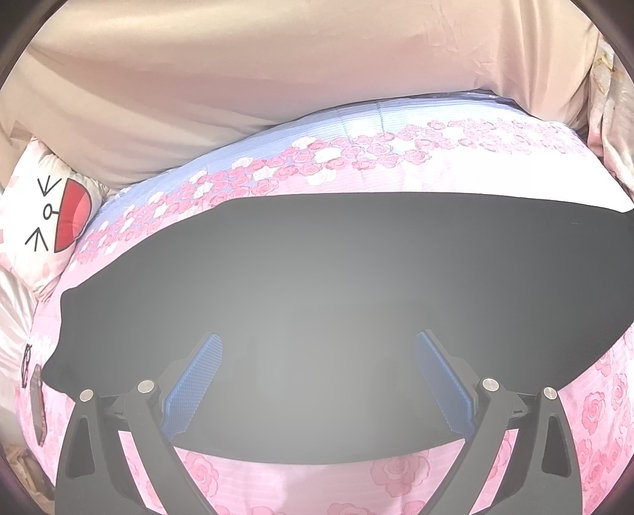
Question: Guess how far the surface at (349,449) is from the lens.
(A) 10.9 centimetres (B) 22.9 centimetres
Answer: A

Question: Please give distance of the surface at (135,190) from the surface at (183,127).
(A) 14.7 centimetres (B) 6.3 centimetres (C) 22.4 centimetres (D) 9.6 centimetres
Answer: C

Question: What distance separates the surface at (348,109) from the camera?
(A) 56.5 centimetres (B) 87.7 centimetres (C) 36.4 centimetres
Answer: C

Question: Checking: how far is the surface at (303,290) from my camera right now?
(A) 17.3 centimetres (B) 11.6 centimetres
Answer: A

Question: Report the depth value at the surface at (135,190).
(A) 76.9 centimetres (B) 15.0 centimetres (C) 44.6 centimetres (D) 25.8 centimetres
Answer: C

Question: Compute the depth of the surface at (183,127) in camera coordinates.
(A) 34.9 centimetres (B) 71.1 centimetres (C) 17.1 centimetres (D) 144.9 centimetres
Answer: A

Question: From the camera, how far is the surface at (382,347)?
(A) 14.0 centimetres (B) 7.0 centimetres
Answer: A

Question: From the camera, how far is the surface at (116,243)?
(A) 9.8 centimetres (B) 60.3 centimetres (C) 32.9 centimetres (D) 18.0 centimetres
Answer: C

